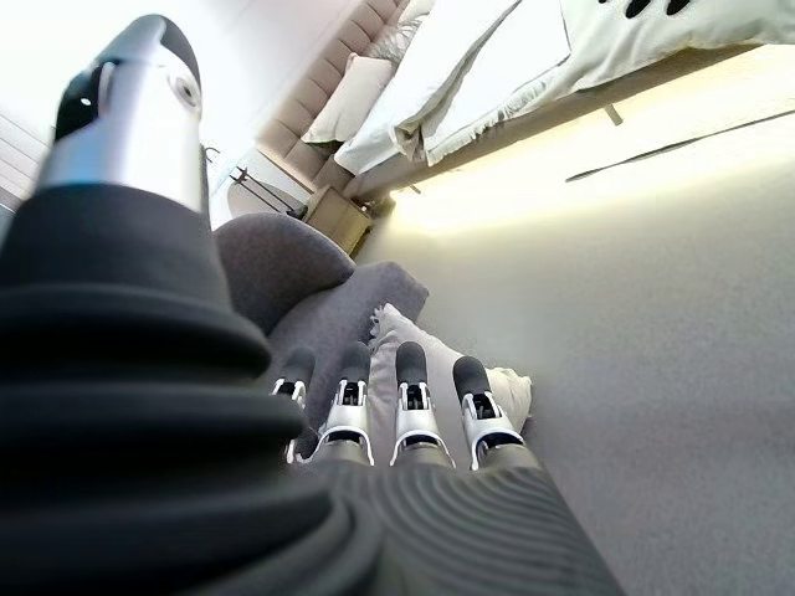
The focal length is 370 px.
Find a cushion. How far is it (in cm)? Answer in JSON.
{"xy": [368, 75], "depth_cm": 225.6}
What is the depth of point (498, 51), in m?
1.103
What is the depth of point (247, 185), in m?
2.100
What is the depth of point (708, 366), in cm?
60.0
